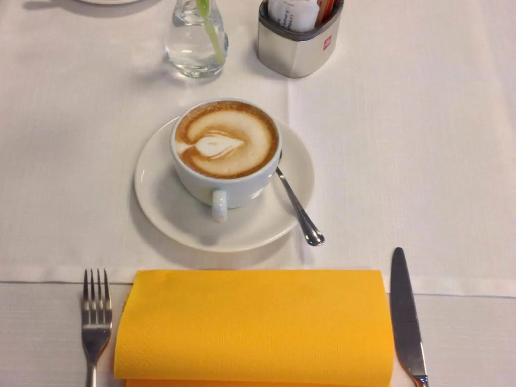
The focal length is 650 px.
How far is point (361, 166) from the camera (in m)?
0.568
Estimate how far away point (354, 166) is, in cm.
56.8
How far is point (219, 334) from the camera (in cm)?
45.3
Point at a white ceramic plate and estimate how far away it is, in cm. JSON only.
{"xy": [198, 214], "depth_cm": 52.9}
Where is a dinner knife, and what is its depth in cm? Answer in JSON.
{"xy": [421, 384], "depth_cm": 46.6}
